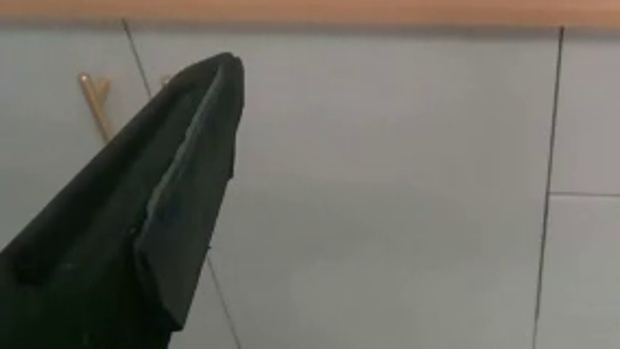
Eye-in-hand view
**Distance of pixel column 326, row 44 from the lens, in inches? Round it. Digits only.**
24

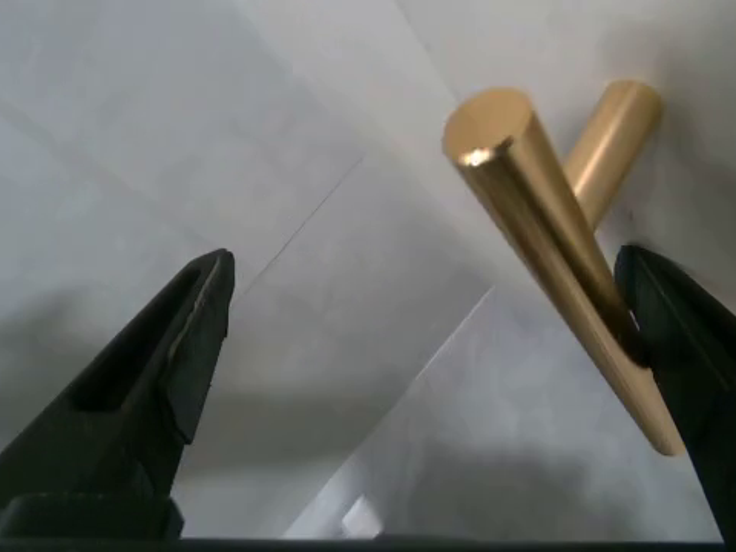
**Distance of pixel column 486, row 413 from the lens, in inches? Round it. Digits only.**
32

